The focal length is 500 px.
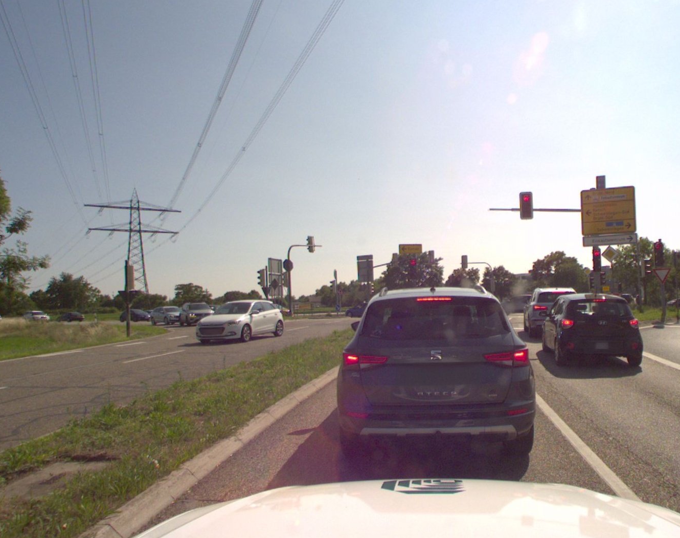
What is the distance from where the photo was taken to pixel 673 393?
21.2 ft

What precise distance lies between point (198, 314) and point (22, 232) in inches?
804

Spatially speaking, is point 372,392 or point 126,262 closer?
point 372,392

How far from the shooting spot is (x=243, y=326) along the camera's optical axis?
58.9 ft

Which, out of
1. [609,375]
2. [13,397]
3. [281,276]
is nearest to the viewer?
[609,375]

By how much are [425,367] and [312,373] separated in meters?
4.94

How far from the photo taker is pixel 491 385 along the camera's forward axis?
3.91m

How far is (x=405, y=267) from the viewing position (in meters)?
66.7

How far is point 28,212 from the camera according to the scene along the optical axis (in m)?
15.3

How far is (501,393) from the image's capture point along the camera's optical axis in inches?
152

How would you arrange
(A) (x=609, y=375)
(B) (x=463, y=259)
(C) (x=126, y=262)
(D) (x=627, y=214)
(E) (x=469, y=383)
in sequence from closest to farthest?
(E) (x=469, y=383) < (A) (x=609, y=375) < (D) (x=627, y=214) < (C) (x=126, y=262) < (B) (x=463, y=259)

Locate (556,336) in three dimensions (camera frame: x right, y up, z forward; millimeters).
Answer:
(4577, -1386, 9784)

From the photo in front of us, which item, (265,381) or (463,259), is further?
(463,259)

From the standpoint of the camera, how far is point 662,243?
59739 millimetres

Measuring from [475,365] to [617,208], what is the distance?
2245cm

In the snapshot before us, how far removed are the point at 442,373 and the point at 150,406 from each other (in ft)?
13.5

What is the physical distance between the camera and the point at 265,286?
34.3 meters

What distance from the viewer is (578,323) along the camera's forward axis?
9249mm

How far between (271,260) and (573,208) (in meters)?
20.6

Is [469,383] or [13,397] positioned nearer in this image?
[469,383]

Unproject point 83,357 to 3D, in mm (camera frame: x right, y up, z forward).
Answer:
(-6863, -2425, 14793)

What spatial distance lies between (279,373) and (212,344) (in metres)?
9.53

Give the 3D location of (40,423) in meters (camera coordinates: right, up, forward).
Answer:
(-3.57, -1.88, 6.64)
